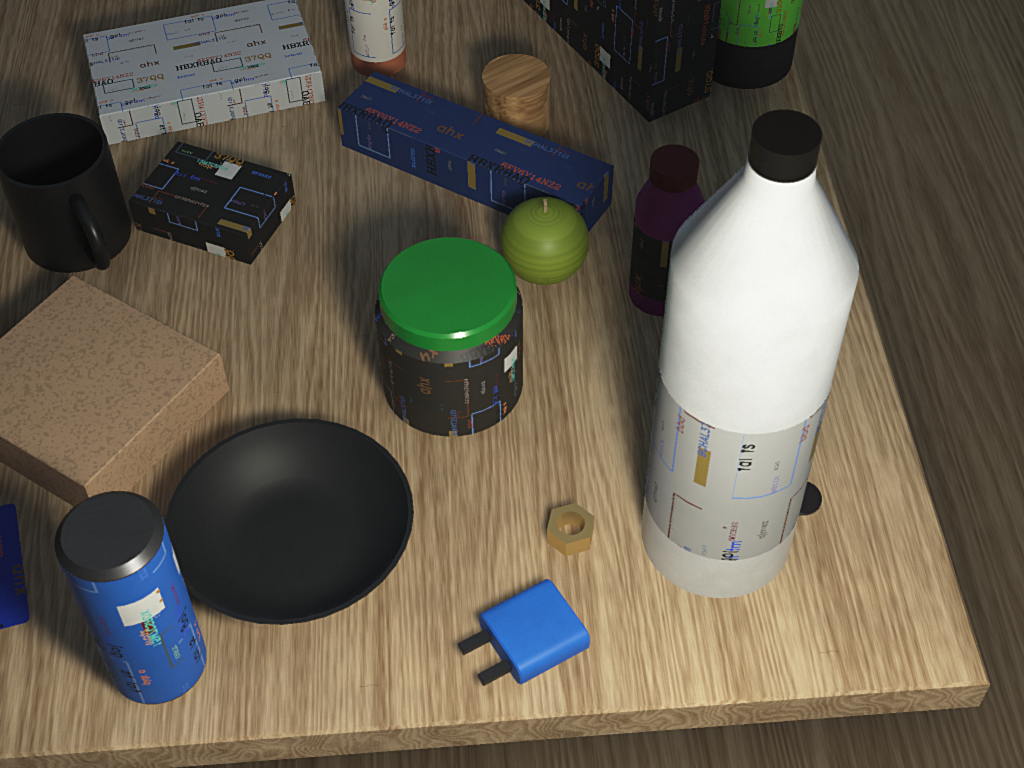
[request] Depth estimate for the bottle at x=661, y=223, please.
1: 47 centimeters
2: 92 centimeters
[reply] 2
[request] Depth estimate for the box at x=202, y=69, please.
1: 111 centimeters
2: 210 centimeters
[reply] 1
[request] Depth estimate for the jar at x=450, y=336, please.
1: 40 centimeters
2: 182 centimeters
3: 85 centimeters
4: 387 centimeters
[reply] 3
[request] Depth estimate for the point at x=281, y=478, please.
1: 132 centimeters
2: 90 centimeters
[reply] 2
